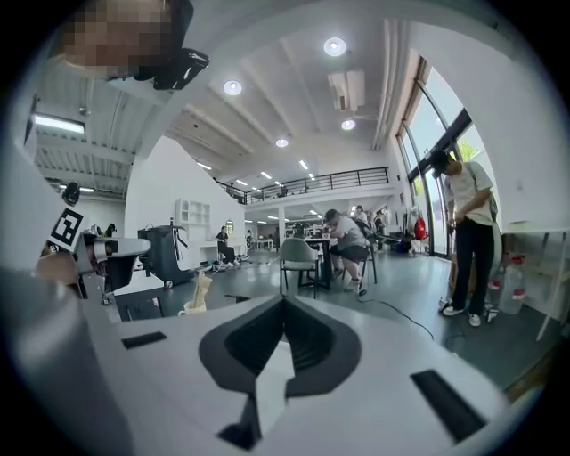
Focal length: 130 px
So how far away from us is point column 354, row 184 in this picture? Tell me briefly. 5.62 m or so.
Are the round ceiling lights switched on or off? The round ceiling lights are switched on.
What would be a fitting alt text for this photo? A fisheye view of a bright, high-ceilinged workspace with people sitting and standing around the room.
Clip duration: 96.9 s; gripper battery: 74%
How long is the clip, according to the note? The clip is 96.9 seconds long.
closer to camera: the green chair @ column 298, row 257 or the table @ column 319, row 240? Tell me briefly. That would be the green chair.
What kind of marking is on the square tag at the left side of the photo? A black-and-white blocky code pattern
